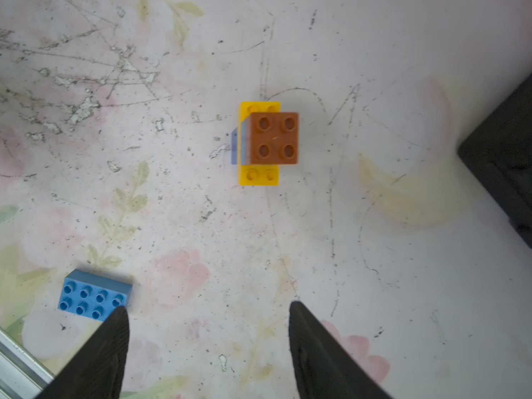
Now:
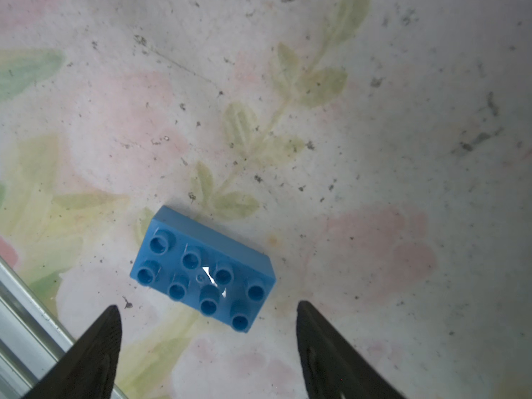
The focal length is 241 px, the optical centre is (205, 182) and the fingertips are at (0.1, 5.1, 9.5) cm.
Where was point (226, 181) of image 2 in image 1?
[103, 251]
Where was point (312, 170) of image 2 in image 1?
[143, 239]
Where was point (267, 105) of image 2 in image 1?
[116, 214]
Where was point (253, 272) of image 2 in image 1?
[114, 293]
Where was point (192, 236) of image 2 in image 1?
[83, 282]
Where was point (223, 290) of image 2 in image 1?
[102, 305]
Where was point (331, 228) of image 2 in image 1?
[157, 264]
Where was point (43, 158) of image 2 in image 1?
[10, 256]
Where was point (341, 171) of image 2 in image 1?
[155, 237]
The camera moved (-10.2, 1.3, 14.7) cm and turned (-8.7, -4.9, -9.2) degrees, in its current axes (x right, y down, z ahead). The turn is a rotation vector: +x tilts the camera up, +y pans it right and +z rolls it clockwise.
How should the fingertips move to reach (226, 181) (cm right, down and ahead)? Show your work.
Match in image 1: (103, 251)
Lens distortion: small
Corrected for the turn = (103, 251) rotated by (8.7, 4.9, 9.2) degrees = (122, 197)
Shift in x = 122 - 226 = -104 px
Pixels from centre = 122 - 205 = -83 px
Depth = (focal length · move right - pixels from centre · move ahead) / shift = (241 · (-10.2) - (-83) · 14.7) / (-104) = (-2458.2 - (-1220.1)) / (-104) = -1238.1 / (-104) = 11.9 cm
Right of the camera = (x - centre x) · depth / focal length = (226 - 205) · 11.9 / 241 = 1.0 cm
Down from the camera = (y - centre y) · depth / focal length = (181 - 182) · 11.9 / 241 = 0.0 cm
From the fingertips = (right, down, depth) - fingertips = (1.0, 0.0, 11.9) - (0.1, 5.1, 9.5) = (0.9, -5.1, 2.4) cm
Would closing now pinch that exact spot? no
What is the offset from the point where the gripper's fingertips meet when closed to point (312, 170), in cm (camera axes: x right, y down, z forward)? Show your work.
Match in image 1: (143, 239)
Lens distortion: small
Corrected for the turn = (143, 239) rotated by (8.7, 4.9, 9.2) degrees = (160, 192)
Shift in x = 160 - 312 = -152 px
Pixels from centre = 160 - 205 = -45 px
Depth = (focal length · move right - pixels from centre · move ahead) / shift = (241 · (-10.2) - (-45) · 14.7) / (-152) = (-2458.2 - (-661.5)) / (-152) = -1796.7 / (-152) = 11.8 cm
Right of the camera = (x - centre x) · depth / focal length = (312 - 205) · 11.8 / 241 = 5.2 cm
Down from the camera = (y - centre y) · depth / focal length = (170 - 182) · 11.8 / 241 = -0.6 cm
From the fingertips = (right, down, depth) - fingertips = (5.2, -0.6, 11.8) - (0.1, 5.1, 9.5) = (5.1, -5.7, 2.3) cm
Would closing now pinch that exact spot? no
